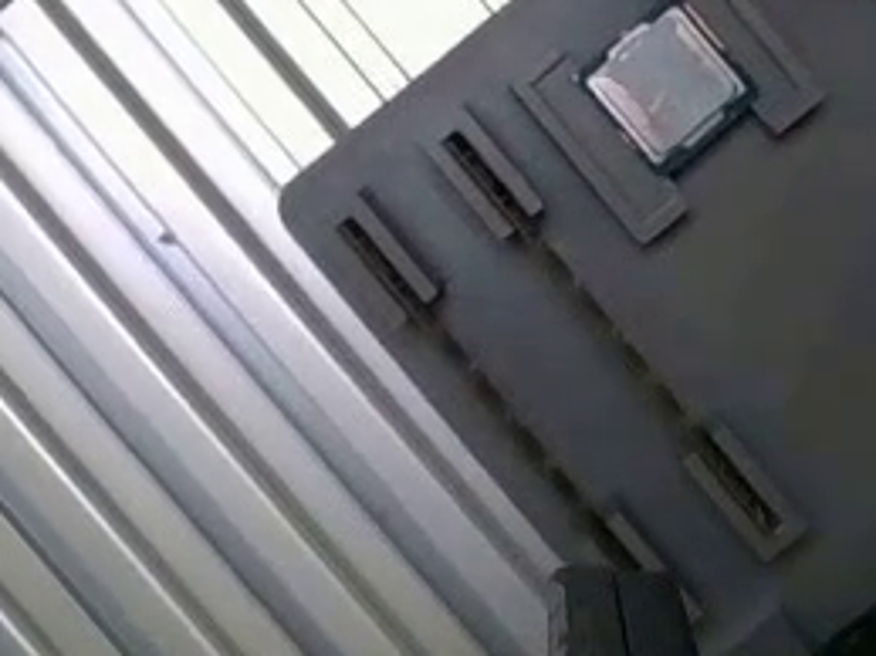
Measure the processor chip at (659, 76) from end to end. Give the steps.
Physical size ≈ 3.6 cm
Opposite edges: (625, 34), (711, 138)
Size in pixels = √((711 − 625)² + (138 − 34)²) = 135 px
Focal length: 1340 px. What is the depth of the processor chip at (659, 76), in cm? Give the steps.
Depth = focal length × physical size ÷ size in pixels = 1340 × 3.6 ÷ 135 = 35.7 cm
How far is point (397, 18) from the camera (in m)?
0.377
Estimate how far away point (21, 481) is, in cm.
37.8
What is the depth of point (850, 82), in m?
0.371
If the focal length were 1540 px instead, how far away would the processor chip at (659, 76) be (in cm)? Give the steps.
Depth = focal length × physical size ÷ size in pixels = 1540 × 3.6 ÷ 135 = 41.1 cm
